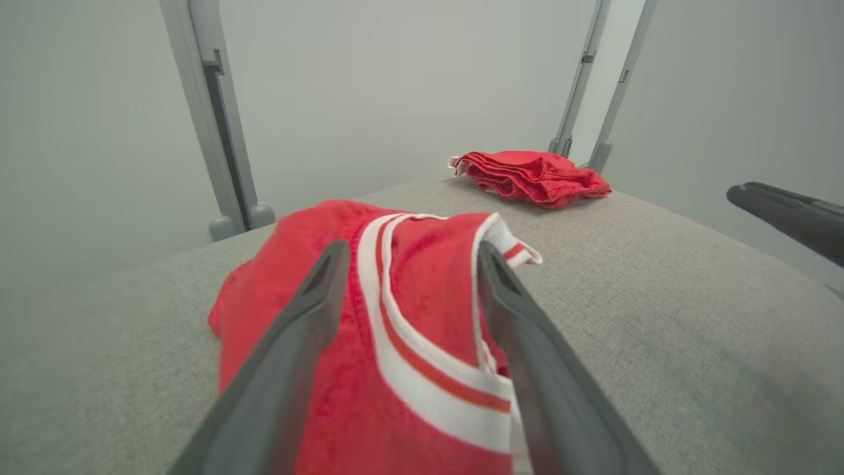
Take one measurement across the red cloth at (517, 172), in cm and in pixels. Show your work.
Physical size ≈ 20.7 cm
Opposite edges: (454, 157), (607, 194)
Size in pixels = sqrt((607 - 454)^2 + (194 - 157)^2) = 157 px
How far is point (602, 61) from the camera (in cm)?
105.5
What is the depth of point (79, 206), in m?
0.421
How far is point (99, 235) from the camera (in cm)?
45.1
